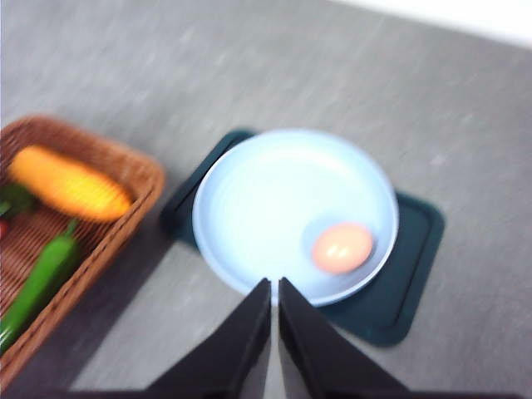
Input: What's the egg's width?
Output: I'd say 6 centimetres.
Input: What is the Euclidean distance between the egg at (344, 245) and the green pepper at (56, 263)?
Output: Around 25 centimetres, point to point.
